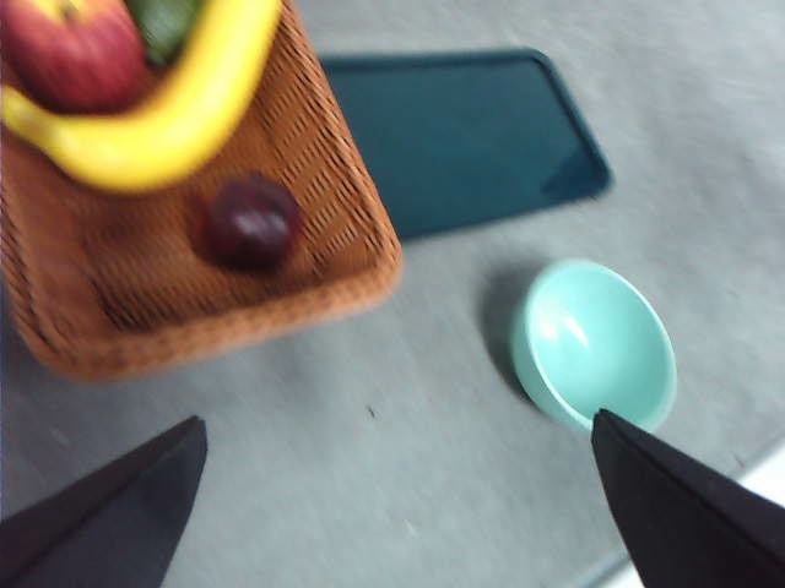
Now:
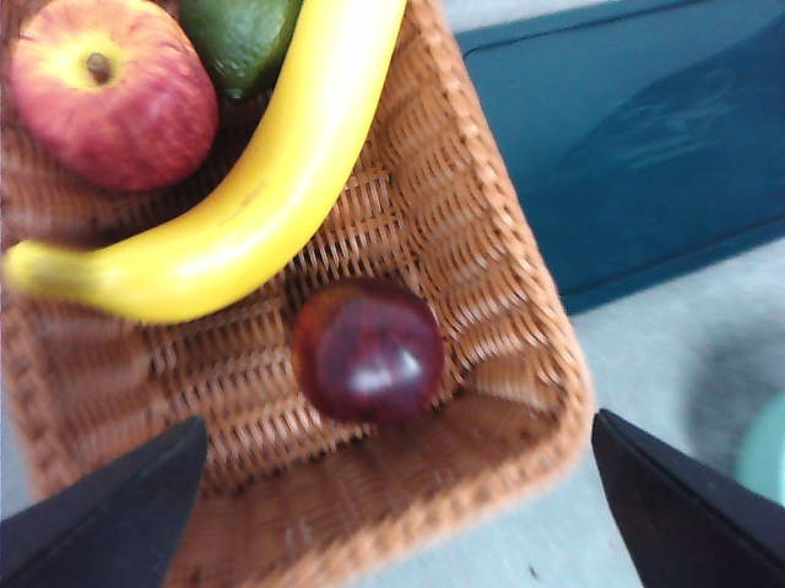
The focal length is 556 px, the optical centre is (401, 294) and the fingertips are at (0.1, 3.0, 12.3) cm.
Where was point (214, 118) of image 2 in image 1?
[141, 62]
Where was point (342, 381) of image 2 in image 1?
[229, 221]
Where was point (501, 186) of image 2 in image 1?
[341, 127]
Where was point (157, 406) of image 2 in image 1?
[87, 268]
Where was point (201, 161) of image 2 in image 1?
[129, 94]
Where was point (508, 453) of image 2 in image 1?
[340, 278]
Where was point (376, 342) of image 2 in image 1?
[253, 199]
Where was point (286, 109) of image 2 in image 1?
[191, 58]
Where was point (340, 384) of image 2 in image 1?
[228, 223]
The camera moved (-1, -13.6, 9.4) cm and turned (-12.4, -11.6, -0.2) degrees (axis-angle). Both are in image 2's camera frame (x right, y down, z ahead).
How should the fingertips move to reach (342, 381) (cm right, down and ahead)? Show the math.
In image 1: (229, 221)
Lens distortion: small
Corrected for the turn = (229, 221) rotated by (12.4, 11.6, 0.2) degrees = (342, 98)
Shift in y = 98 - 381 = -283 px
Pixels from centre = 98 - 294 = -196 px
Depth = (focal length * move down - pixels from centre * move ahead) / shift = (556 * (-13.6) - (-196) * 9.4) / (-283) = (-7561.6 - (-1842.4)) / (-283) = -5719.2 / (-283) = 20.2 cm
Right of the camera = (x - centre x) * depth / focal length = (342 - 401) * 20.2 / 556 = -2.1 cm
Down from the camera = (y - centre y) * depth / focal length = (381 - 294) * 20.2 / 556 = 3.2 cm
From the fingertips = (right, down, depth) - fingertips = (-2.1, 3.2, 20.2) - (0.1, 3.0, 12.3) = (-2.2, 0.2, 7.9) cm
Is that point where the fingertips would close? no
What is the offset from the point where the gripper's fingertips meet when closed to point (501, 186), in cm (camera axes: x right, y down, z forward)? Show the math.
In image 1: (341, 127)
Lens distortion: small
Corrected for the turn = (341, 127) rotated by (12.4, 11.6, 0.2) degrees = (455, -16)
Shift in y = -16 - 186 = -202 px
Pixels from centre = -16 - 294 = -310 px
Depth = (focal length * move down - pixels from centre * move ahead) / shift = (556 * (-13.6) - (-310) * 9.4) / (-202) = (-7561.6 - (-2914)) / (-202) = -4647.6 / (-202) = 23.0 cm
Right of the camera = (x - centre x) * depth / focal length = (501 - 401) * 23.0 / 556 = 4.1 cm
Down from the camera = (y - centre y) * depth / focal length = (186 - 294) * 23.0 / 556 = -4.5 cm
From the fingertips = (right, down, depth) - fingertips = (4.1, -4.5, 23.0) - (0.1, 3.0, 12.3) = (4.0, -7.5, 10.7) cm
Is that point where the fingertips would close? no
